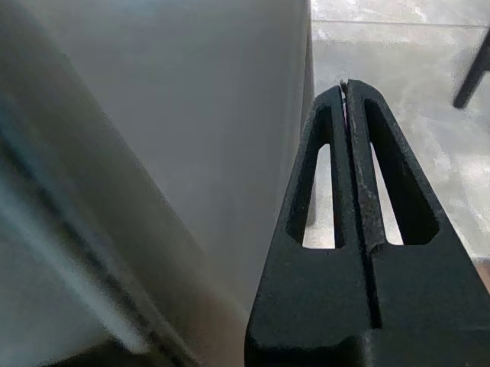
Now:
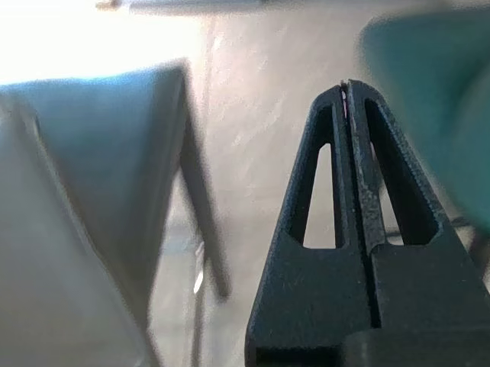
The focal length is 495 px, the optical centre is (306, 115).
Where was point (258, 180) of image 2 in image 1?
[368, 10]
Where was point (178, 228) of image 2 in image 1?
hidden
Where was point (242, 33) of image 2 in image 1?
out of view
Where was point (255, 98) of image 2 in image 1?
out of view
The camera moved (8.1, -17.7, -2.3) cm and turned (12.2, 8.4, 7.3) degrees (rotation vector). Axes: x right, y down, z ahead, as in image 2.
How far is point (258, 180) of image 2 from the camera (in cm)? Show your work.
Match in image 1: (368, 10)
Lens distortion: small
Without the rotation = (368, 10) rotated by (-12.2, -8.4, -7.3) degrees = (288, 115)
Shift in y = 115 - 180 = -65 px
Pixels from centre = 115 - 115 = 0 px
Depth = (focal length * move down - pixels from centre * move ahead) / shift = (495 * (-17.7) - 0 * (-2.3)) / (-65) = (-8761.5 - 0) / (-65) = -8761.5 / (-65) = 134.8 cm
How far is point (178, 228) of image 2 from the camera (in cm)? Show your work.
Match in image 1: hidden, so can't triangulate
Depth by eye ~ 119.6 cm
